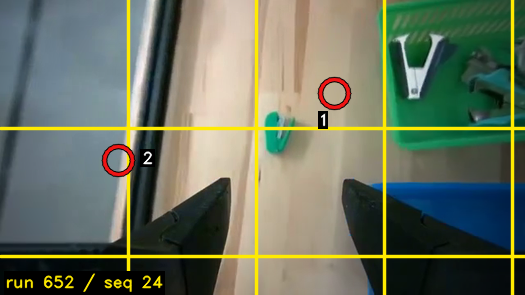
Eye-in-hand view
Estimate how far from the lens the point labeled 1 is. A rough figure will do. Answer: 26 cm
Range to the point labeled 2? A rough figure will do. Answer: 120 cm
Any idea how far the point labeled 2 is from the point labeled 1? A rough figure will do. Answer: 120 cm
